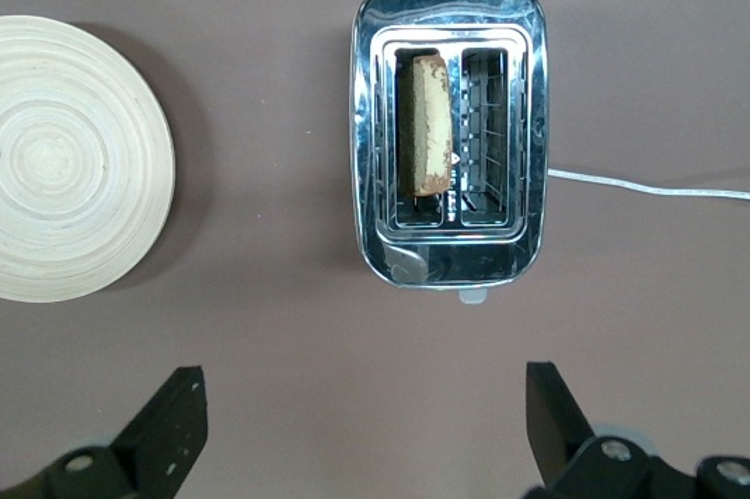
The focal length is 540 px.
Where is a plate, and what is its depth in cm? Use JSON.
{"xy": [65, 159], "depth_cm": 57.9}
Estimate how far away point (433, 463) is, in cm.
65.8
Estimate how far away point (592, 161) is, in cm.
61.3
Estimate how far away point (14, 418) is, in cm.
64.4
